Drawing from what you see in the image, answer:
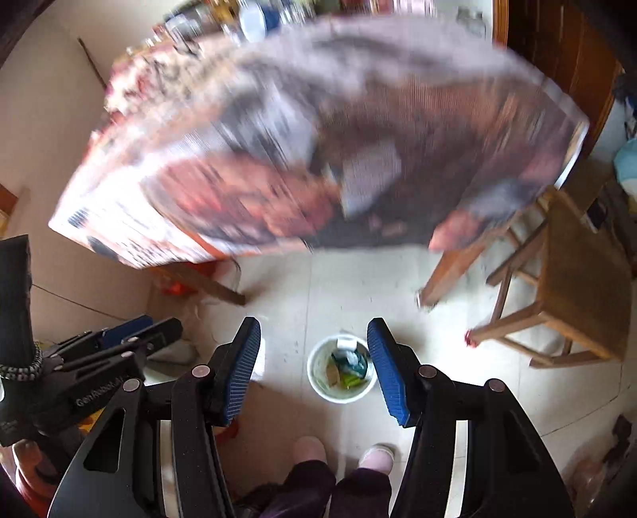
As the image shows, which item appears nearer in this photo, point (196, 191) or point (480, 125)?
point (480, 125)

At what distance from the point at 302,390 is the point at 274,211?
681 millimetres

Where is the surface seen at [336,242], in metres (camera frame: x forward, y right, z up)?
(0.277, 0.028, 0.025)

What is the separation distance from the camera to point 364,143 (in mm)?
141

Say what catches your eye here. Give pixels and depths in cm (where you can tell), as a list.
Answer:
- wooden stool [585, 271]
- trash [351, 365]: 64.1 cm

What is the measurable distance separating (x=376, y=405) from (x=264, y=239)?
0.647m

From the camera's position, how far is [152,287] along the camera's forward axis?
96.0 cm

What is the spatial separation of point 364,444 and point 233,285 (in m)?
0.747

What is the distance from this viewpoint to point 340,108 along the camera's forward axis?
0.399ft

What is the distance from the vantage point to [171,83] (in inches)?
11.45

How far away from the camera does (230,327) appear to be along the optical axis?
2.836ft

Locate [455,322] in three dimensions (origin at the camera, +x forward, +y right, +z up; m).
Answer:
(0.672, 0.461, -0.189)

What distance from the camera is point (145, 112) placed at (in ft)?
0.858

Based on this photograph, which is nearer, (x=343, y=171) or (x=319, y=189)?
(x=343, y=171)

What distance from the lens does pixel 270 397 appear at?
0.738 metres

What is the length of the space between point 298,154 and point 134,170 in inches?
6.40

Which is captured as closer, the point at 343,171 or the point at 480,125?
the point at 480,125

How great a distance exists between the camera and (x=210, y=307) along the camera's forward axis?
91.5cm
